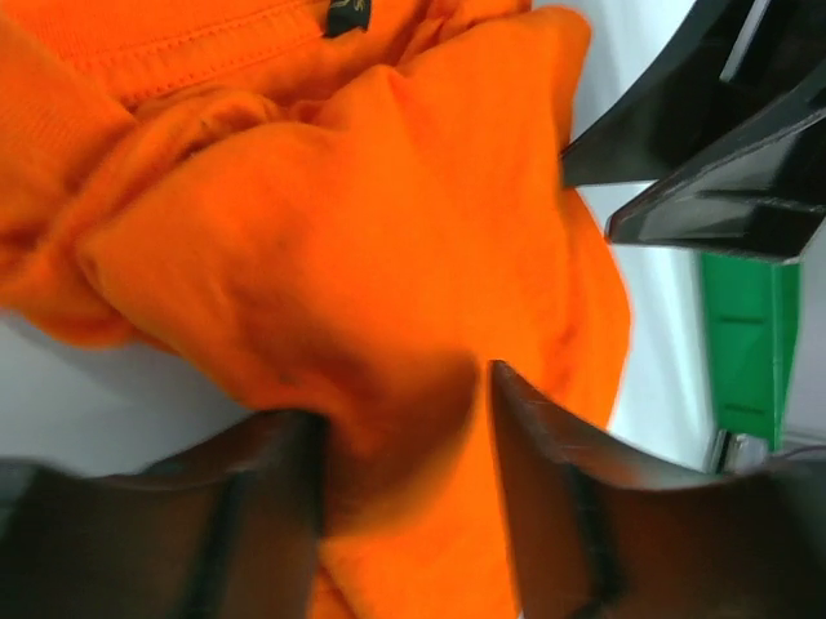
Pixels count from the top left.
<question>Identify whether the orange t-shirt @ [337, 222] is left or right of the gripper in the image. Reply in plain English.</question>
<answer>The orange t-shirt @ [337, 222] lies to the gripper's left.</answer>
